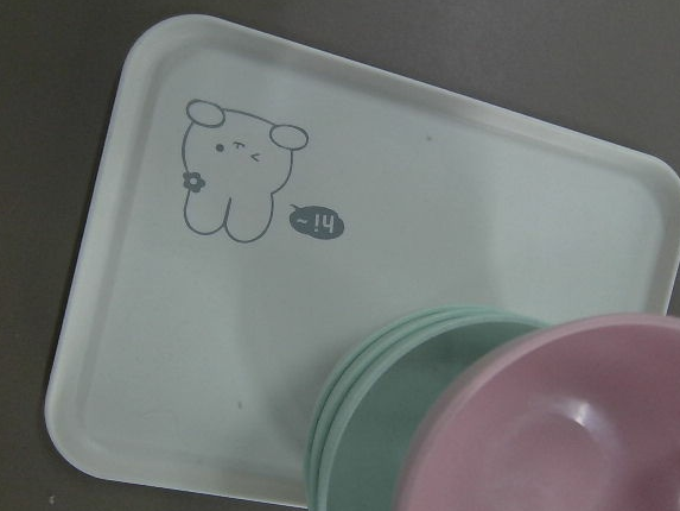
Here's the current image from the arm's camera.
- The spot at pixel (x=601, y=238) to the spot at pixel (x=275, y=345), how far in millimetres?
- That's roughly 191 millimeters.
- The spot at pixel (x=634, y=32) to the spot at pixel (x=112, y=399), how far in millimetres?
- That's roughly 338 millimeters.
- The spot at pixel (x=154, y=385) to the spot at pixel (x=151, y=128), how far in millimetres?
- That's roughly 124 millimeters.
- So is the spot at pixel (x=601, y=238) further from the camera than 600 millimeters, would you say? Return a boolean.
- false
- please estimate depth for the spot at pixel (x=25, y=25)
Measure in millimetres.
- About 255 millimeters from the camera.
- How far from the camera would you say the spot at pixel (x=275, y=345) is in millimetres?
- I'd estimate 282 millimeters.
- How much distance separates the camera from the spot at pixel (x=151, y=128) in millimetres?
- It's about 266 millimeters away.
